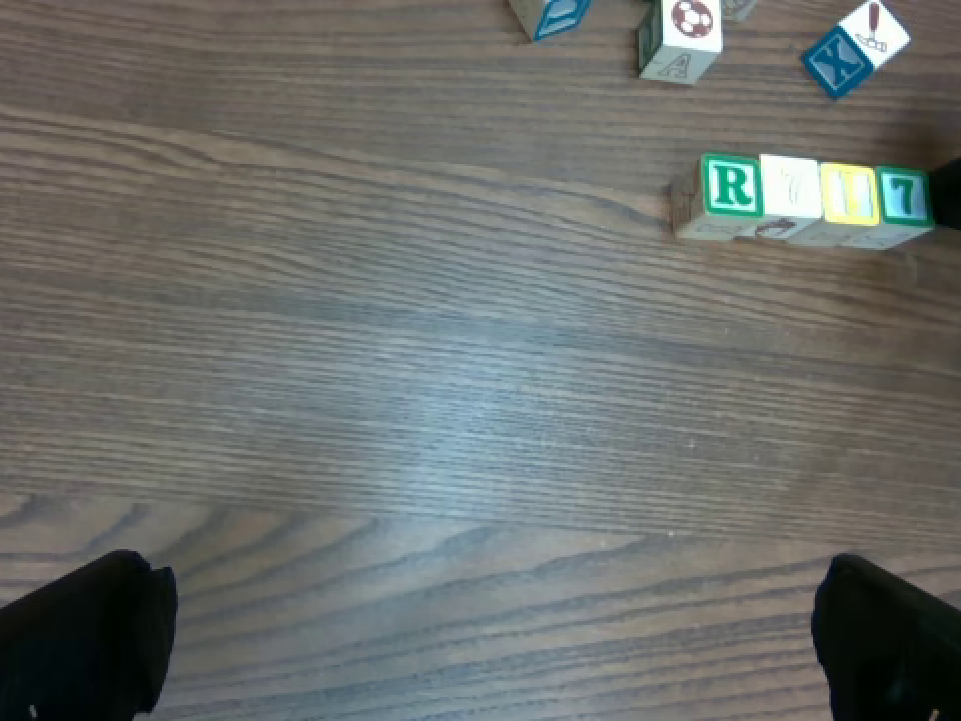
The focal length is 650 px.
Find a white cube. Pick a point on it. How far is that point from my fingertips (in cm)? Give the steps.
Where the fingertips would meet: pixel (464, 592), depth ≈ 9.5 cm
White cube: pixel (679, 33), depth ≈ 30.5 cm
Forward = object depth - fingertip depth = 30.5 - 9.5 = 21.0 cm
Right of the fingertips ≈ 10.0 cm
Down from the fingertips ≈ -18.9 cm
Straight-line distance = sqrt(forward^2 + right^2 + down^2) = sqrt(21.0^2 + 10.0^2 + (-18.9)^2) = 30.0 cm
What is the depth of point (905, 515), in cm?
31.4
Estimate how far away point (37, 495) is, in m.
0.251
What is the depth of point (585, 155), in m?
0.319
